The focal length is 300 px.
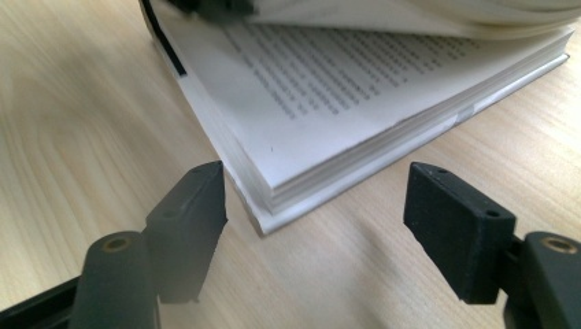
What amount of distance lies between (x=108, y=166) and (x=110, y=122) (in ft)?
0.09

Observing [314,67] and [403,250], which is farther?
[314,67]

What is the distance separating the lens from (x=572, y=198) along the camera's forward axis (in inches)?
5.43

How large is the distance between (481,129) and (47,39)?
0.26 metres

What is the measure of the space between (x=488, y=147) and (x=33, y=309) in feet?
0.59

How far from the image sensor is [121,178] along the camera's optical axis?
0.14 m

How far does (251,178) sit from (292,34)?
89 millimetres

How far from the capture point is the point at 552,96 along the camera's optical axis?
6.66 inches

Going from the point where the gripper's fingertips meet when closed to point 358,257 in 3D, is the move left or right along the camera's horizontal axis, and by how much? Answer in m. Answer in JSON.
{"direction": "right", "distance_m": 0.019}

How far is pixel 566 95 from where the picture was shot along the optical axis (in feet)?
0.56

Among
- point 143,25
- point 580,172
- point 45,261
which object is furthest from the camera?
point 143,25

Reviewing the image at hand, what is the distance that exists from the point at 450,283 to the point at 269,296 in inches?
2.57

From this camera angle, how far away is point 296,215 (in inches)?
5.13

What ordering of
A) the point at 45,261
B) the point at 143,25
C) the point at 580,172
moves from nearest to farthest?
the point at 45,261 → the point at 580,172 → the point at 143,25

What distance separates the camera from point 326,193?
136 mm

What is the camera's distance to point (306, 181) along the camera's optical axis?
128 mm

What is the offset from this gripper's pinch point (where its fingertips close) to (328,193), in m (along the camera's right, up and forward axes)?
(0.009, -0.005, 0.023)

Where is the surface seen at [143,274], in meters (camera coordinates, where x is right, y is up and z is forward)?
(-0.027, -0.020, 0.054)

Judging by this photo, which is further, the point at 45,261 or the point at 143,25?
the point at 143,25

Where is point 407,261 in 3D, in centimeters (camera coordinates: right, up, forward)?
(4.9, -3.9, 12.2)

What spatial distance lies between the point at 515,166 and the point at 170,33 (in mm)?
197

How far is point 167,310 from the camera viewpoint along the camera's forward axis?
0.11 meters

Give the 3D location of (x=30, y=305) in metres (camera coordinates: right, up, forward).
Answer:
(-0.048, -0.026, 0.055)

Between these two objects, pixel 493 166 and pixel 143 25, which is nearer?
pixel 493 166

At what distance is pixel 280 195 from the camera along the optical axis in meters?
0.12

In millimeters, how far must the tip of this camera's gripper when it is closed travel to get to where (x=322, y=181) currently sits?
23

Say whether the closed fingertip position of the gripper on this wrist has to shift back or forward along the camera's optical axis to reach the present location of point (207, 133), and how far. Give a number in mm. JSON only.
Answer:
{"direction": "forward", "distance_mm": 38}
